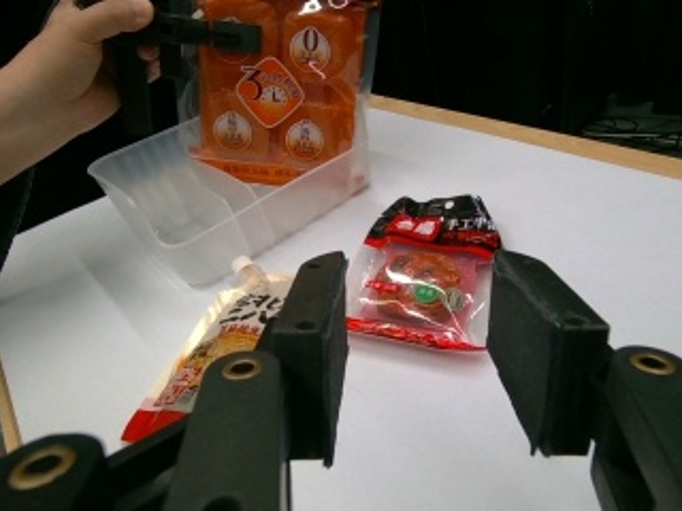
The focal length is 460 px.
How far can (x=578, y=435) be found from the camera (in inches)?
2.87

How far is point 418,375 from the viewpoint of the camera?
0.933 ft

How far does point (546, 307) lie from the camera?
0.242 feet

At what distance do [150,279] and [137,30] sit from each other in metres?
0.208

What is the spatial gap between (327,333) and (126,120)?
44.0 centimetres

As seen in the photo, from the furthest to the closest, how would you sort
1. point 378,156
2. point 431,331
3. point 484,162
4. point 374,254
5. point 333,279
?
point 378,156, point 484,162, point 374,254, point 431,331, point 333,279

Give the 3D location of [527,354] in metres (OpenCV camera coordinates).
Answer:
(0.033, 0.017, 0.079)

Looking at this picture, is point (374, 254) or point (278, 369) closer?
point (278, 369)

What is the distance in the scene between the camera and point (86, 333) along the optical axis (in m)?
0.391

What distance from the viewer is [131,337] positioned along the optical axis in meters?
0.376

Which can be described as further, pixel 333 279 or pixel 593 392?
pixel 333 279

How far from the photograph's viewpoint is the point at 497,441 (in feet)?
0.782

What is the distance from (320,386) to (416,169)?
17.58 inches

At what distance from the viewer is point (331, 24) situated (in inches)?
16.00

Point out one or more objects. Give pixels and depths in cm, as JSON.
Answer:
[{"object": "bin", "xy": [186, 207], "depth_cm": 49.9}, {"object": "spouted pouch", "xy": [214, 343], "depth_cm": 32.9}, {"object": "red-and-black packet", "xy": [425, 279], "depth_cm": 31.8}, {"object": "bag", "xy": [275, 79], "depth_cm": 43.2}]

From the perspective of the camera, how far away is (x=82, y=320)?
40.6cm

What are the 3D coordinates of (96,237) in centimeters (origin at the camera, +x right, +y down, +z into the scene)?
(-26.1, -1.9, 51.9)

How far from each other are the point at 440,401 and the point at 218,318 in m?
0.176
